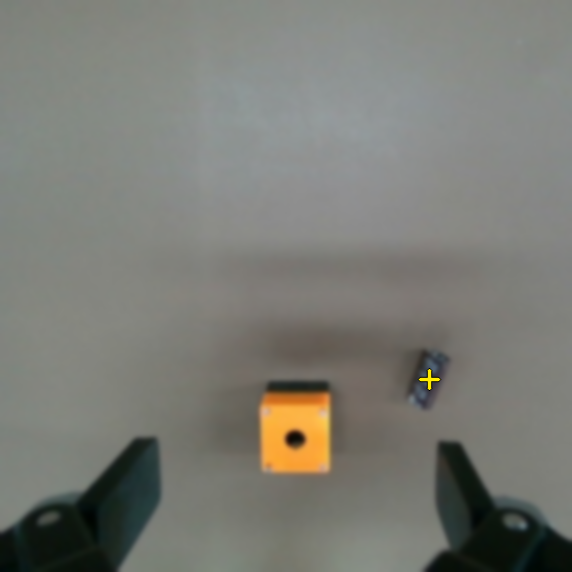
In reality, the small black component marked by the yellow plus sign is 32 millimeters wide.
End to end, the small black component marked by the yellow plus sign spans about 66 millimeters.
